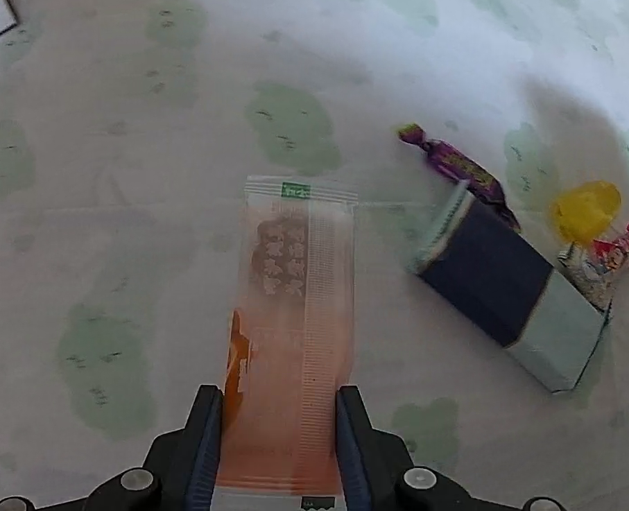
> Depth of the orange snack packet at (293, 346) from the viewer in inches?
I'd say 4.8 in.
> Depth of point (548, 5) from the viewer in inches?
I'd say 12.5 in.
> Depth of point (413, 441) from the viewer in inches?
I'd say 7.4 in.
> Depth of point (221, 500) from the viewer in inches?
I'd say 6.7 in.
